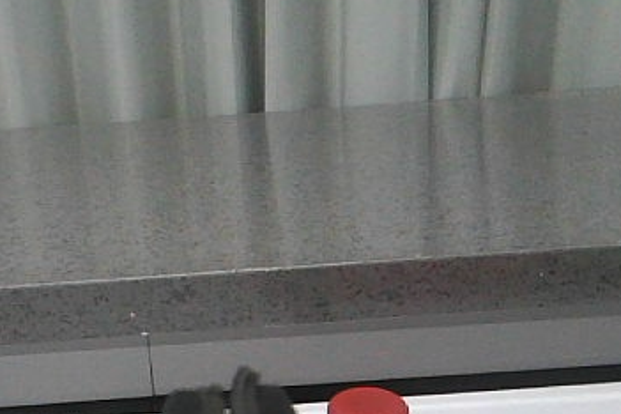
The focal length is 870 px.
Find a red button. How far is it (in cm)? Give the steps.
Pixel: (367, 411)
Edges: (328, 412), (407, 412)
Apparent size = 407 − 328 = 79 px
Physical size ≈ 3.7 cm
Depth = focal length × physical size ÷ apparent size = 870 × 3.7 ÷ 79 = 40.7 cm
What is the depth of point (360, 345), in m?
0.579
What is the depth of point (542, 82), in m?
1.223
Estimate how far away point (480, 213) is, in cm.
64.2
